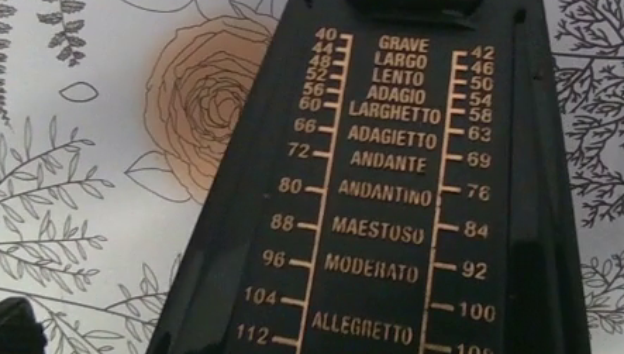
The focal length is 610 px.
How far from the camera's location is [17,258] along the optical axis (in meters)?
0.15

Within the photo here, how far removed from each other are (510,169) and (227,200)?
0.04 meters

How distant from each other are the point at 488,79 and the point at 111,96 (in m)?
0.09

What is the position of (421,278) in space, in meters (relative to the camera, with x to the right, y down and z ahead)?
(0.014, 0.013, 0.076)

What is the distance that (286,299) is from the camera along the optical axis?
0.08m

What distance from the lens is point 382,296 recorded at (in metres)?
0.08

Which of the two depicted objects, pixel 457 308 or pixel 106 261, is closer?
pixel 457 308

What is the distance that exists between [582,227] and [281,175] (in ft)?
0.22

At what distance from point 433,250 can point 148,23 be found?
8.4 cm

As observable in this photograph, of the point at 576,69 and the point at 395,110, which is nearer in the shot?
the point at 395,110

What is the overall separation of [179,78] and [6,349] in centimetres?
6.3

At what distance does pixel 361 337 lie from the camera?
0.07 m

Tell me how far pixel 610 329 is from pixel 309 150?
0.250 feet

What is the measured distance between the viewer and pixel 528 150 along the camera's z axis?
83 mm

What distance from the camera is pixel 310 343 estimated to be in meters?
0.07

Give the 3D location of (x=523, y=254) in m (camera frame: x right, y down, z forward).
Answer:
(0.027, 0.010, 0.077)

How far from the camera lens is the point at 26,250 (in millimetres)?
146

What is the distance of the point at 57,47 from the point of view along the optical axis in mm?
136

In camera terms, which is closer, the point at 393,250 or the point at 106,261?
the point at 393,250

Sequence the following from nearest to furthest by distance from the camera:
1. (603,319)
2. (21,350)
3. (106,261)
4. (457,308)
(457,308) < (21,350) < (603,319) < (106,261)

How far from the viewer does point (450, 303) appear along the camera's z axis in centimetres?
7.5

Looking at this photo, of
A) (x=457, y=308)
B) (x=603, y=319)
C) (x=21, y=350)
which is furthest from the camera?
(x=603, y=319)

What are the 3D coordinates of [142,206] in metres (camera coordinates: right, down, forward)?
(-0.038, 0.006, 0.138)
